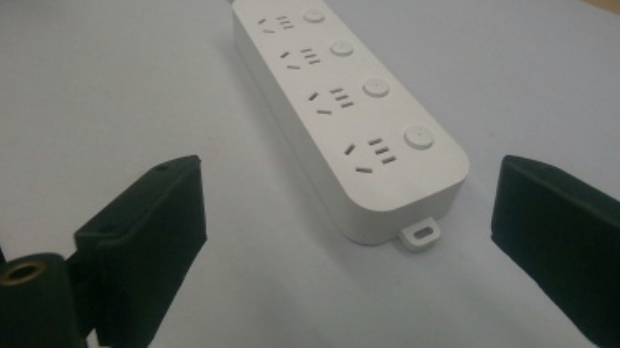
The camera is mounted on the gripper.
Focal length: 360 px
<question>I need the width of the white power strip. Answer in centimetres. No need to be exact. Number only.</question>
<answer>7</answer>
